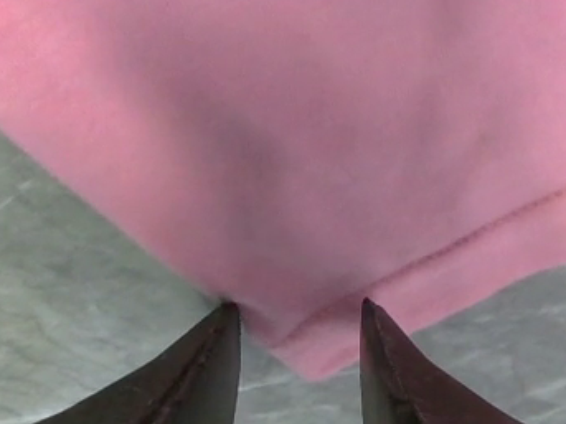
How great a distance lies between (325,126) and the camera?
11.7 cm

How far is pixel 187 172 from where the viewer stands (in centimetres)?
11.9

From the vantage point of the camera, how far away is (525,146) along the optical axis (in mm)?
128

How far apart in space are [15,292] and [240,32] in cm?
7.2

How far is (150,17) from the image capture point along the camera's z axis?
9.8 cm

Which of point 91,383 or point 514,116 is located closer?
point 514,116

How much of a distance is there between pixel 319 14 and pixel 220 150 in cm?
3.0

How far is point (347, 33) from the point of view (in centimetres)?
10.5

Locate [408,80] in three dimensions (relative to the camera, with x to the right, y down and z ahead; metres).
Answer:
(0.022, -0.023, 0.113)

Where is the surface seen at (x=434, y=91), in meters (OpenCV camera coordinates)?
(0.027, -0.022, 0.116)

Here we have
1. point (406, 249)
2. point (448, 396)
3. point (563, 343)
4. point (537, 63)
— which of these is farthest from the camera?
point (563, 343)

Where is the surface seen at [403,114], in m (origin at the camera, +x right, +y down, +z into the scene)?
(0.022, -0.018, 0.118)

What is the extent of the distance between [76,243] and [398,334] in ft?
0.210

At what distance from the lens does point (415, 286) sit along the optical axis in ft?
0.500

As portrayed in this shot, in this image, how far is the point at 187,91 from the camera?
108 millimetres

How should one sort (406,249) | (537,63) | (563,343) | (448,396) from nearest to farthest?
1. (448,396)
2. (537,63)
3. (406,249)
4. (563,343)

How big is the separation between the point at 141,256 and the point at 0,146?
0.115 ft

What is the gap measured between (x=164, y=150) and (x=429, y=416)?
0.064 meters

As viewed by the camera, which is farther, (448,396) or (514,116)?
(514,116)

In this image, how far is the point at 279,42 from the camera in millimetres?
104

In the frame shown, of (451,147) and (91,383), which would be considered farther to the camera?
(91,383)

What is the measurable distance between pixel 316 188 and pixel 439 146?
25 mm

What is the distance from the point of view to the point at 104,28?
9.9 cm
